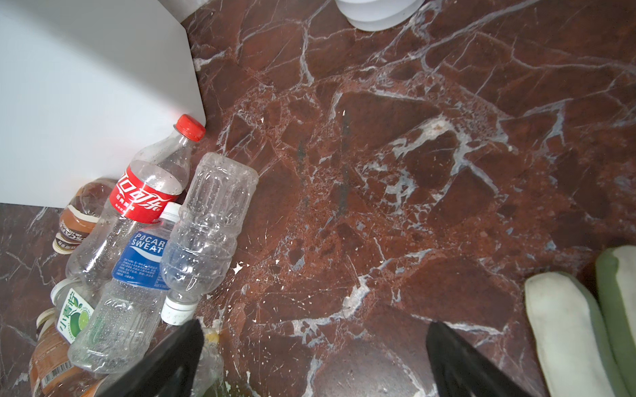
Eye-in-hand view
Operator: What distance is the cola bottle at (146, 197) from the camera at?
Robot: 260 mm
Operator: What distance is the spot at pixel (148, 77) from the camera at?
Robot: 241 mm
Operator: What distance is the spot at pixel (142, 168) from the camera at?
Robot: 254 mm
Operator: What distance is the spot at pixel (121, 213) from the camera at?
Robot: 259 mm
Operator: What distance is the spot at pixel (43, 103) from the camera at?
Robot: 202 mm
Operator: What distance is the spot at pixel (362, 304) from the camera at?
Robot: 200 mm
